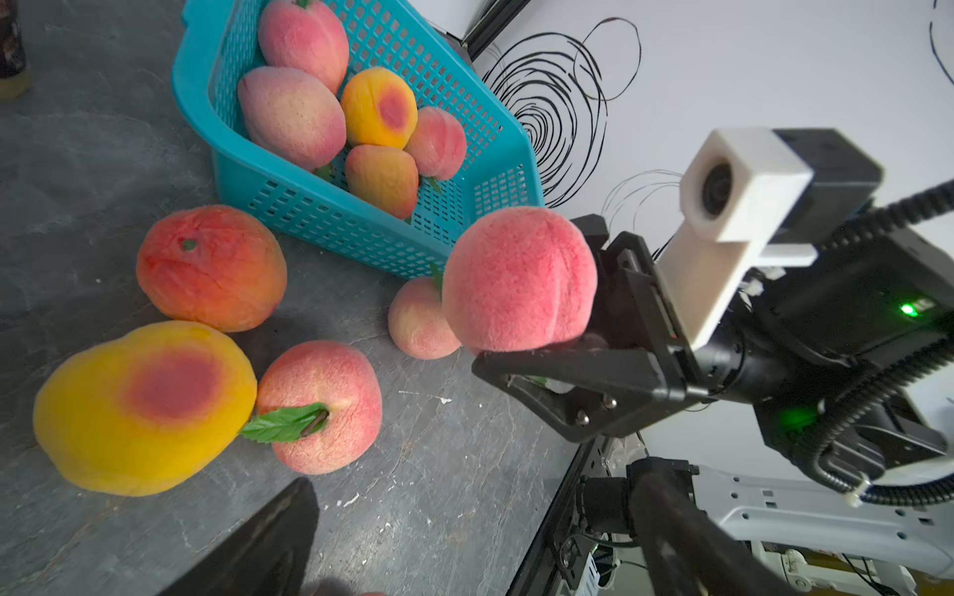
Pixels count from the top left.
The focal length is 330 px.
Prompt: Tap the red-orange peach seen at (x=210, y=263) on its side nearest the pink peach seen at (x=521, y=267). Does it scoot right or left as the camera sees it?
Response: Left

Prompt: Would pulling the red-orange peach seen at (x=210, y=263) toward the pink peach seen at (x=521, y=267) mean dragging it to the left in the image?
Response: No

